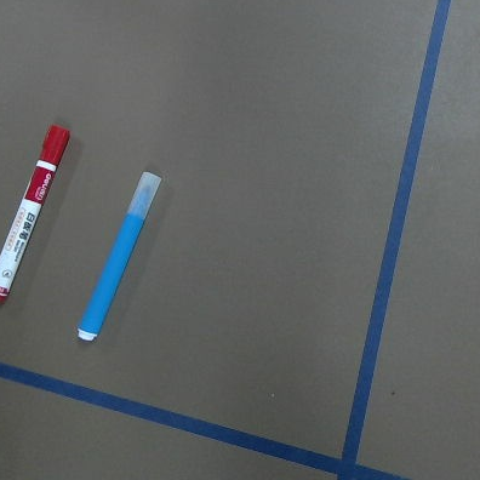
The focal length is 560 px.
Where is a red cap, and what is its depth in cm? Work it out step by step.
Pixel: (56, 140)
Endpoints: (48, 161), (61, 127)
Size in pixels = sqrt((61 - 48)^2 + (161 - 127)^2) = 36 px
Physical size: about 2.9 cm
Distance = focal length * physical size / size in pixels = 560 * 2.9 / 36 = 45.1 cm
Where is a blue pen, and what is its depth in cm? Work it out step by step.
Pixel: (113, 273)
Endpoints: (85, 339), (153, 174)
Size in pixels = sqrt((153 - 85)^2 + (339 - 174)^2) = 178 px
Physical size: about 13.3 cm
Distance = focal length * physical size / size in pixels = 560 * 13.3 / 178 = 41.8 cm
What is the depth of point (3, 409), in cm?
41.7
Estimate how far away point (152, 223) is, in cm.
43.9
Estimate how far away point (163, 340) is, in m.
0.417
